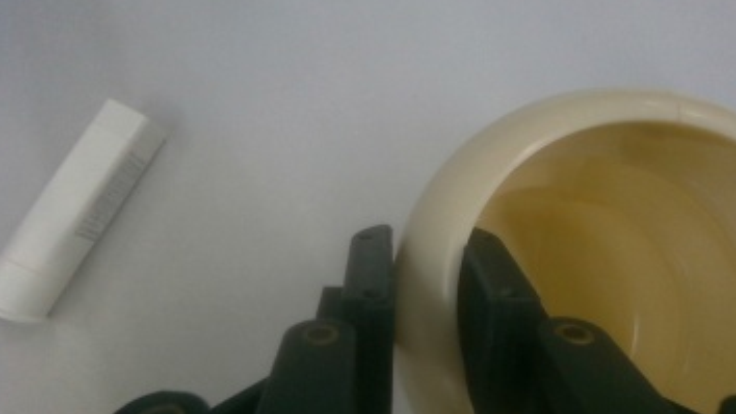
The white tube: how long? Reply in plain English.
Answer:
Estimated 88 millimeters.
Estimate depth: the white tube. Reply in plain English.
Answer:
Roughly 169 millimeters.
